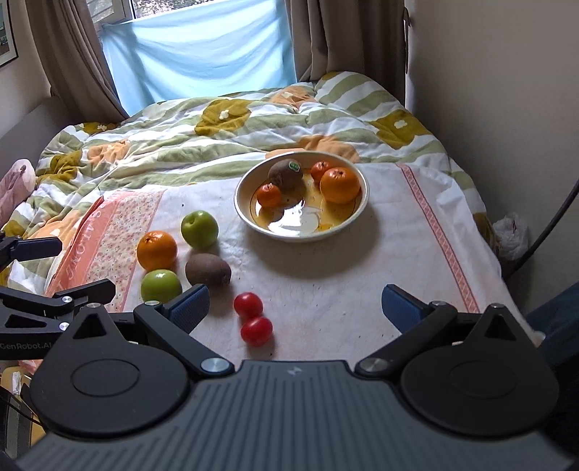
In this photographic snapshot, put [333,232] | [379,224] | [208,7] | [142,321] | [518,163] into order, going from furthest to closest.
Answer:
[208,7] > [518,163] > [379,224] > [333,232] > [142,321]

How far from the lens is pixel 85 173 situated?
916mm

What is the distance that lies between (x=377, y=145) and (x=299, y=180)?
503 mm

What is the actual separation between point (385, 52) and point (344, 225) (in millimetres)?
1315

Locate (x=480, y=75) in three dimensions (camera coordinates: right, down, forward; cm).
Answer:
(66.9, -52.1, 67.6)

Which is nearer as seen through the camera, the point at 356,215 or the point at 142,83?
the point at 356,215

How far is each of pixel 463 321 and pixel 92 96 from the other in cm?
185.1

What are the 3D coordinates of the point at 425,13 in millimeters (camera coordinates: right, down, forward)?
(615, -972, 851)

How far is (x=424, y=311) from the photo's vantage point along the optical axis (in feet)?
0.294

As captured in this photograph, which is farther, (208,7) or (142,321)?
(208,7)

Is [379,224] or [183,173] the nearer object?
[379,224]

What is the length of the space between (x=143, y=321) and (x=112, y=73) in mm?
1883

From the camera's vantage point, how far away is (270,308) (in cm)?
30.3

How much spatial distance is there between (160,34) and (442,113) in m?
1.577

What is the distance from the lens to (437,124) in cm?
107.2

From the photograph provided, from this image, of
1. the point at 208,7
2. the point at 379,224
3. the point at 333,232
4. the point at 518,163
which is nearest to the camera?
the point at 333,232

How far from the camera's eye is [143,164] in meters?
0.885

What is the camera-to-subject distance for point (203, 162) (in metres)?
0.891

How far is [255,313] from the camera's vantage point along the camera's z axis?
0.283 m

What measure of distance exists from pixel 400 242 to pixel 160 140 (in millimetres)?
1030

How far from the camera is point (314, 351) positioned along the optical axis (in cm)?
26.1

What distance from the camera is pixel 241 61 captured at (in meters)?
1.356

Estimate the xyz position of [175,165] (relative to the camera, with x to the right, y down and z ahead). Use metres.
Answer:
(-0.416, -0.206, 0.886)
